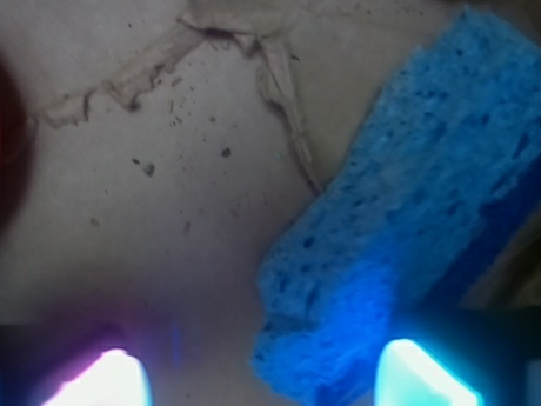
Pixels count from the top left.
- Please tell me the depth of the blue sponge at (420, 205) as seen from the camera. (in cm)
- Around 7.8 centimetres.
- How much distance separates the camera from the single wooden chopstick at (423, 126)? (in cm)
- No single wooden chopstick visible.
- In this picture, how far from the camera is the spot at (292, 351)? (in cm)
- Around 8.5 centimetres.
